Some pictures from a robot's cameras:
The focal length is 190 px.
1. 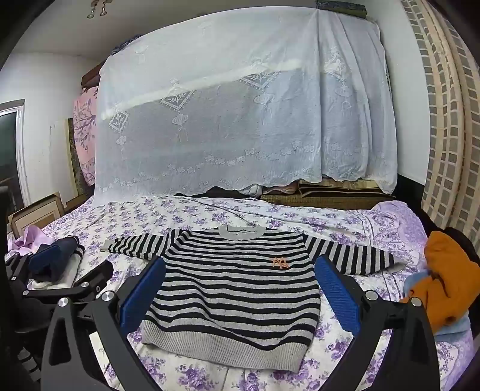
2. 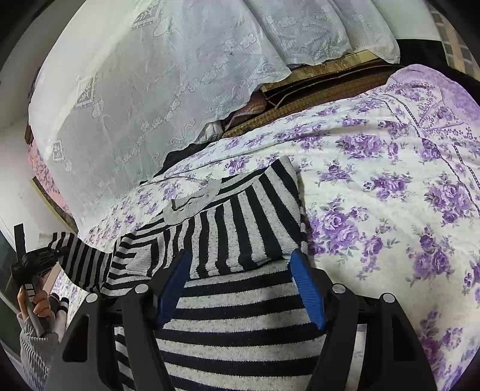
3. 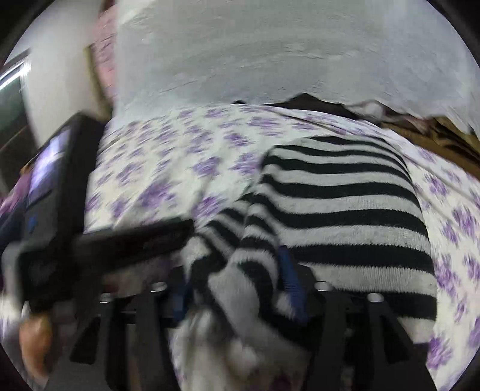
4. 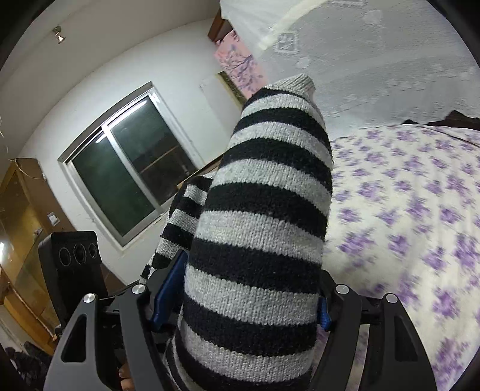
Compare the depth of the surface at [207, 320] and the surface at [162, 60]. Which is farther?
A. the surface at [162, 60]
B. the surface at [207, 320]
A.
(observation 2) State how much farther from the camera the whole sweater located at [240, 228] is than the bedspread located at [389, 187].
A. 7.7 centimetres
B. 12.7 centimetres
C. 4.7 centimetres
A.
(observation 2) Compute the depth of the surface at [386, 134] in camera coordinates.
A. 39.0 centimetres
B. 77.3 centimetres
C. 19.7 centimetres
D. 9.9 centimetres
C.
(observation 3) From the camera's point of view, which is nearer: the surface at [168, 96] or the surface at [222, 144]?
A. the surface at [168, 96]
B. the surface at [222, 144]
B.
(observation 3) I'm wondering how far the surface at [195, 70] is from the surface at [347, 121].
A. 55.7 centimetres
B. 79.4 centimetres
A.
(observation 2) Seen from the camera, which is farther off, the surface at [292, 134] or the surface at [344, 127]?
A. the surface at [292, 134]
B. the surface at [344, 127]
A.
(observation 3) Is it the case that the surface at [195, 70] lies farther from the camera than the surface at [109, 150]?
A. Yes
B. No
A.
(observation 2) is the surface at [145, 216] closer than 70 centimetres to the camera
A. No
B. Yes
B.
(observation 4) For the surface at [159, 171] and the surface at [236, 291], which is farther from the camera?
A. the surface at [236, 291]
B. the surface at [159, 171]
B.
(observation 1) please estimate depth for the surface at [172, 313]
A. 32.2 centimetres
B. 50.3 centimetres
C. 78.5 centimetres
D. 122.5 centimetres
A.
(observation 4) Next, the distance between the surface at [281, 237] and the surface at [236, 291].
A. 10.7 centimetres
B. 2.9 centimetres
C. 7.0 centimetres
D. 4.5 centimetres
B.
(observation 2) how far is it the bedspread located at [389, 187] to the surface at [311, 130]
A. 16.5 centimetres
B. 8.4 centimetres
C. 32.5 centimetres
A.
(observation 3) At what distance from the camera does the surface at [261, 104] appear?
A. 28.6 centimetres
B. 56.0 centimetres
B.
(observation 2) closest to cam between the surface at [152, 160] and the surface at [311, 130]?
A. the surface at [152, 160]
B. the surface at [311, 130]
B.
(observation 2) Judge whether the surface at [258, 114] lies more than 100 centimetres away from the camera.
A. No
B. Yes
A.
